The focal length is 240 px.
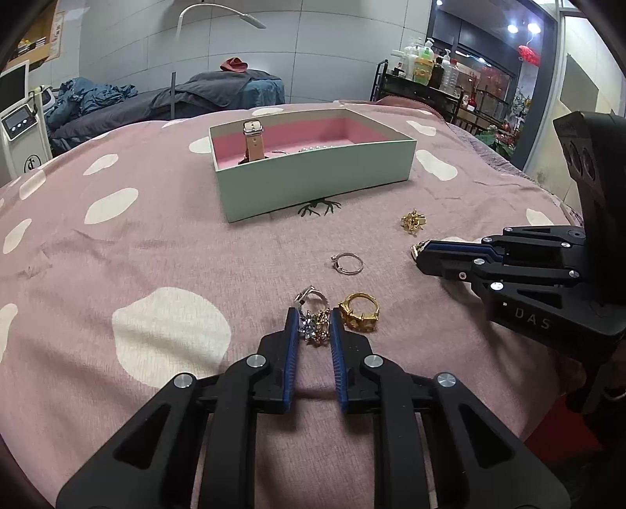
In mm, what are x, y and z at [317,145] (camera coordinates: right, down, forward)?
(7, -149, 312)

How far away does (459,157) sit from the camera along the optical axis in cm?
32.3

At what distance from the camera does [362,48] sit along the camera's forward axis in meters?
0.983

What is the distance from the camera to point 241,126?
0.267 meters

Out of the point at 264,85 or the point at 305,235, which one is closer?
the point at 305,235

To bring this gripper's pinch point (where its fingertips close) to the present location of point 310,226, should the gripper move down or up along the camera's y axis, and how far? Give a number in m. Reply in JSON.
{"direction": "up", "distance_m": 0.056}

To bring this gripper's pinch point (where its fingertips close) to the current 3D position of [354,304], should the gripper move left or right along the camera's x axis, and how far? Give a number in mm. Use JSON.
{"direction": "right", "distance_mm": 24}

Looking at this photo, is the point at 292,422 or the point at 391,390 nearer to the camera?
the point at 391,390

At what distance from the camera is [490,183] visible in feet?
0.882

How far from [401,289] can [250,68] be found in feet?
5.237

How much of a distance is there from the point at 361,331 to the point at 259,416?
68 millimetres

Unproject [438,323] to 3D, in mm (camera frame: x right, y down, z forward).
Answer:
(73, 41, 121)

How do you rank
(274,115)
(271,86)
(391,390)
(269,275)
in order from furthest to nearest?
(271,86) → (274,115) → (269,275) → (391,390)

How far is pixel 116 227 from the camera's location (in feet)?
0.527

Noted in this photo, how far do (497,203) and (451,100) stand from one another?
0.840m

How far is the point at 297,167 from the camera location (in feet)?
0.603

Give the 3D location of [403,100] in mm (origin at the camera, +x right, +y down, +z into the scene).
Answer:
(258, -433, 547)

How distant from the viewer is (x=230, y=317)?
0.118 metres

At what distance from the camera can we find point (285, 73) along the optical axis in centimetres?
115.1

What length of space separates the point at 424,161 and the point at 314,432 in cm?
32.3

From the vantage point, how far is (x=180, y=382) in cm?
6.3

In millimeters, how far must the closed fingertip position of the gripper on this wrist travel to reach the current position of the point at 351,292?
29

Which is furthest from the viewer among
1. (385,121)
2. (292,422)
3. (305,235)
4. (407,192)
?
(385,121)

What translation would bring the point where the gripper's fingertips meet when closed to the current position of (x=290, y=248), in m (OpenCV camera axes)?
(-0.015, -0.038, 0.037)

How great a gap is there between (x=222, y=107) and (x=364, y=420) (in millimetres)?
971

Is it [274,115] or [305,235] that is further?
[274,115]

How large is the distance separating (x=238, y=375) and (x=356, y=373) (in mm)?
41
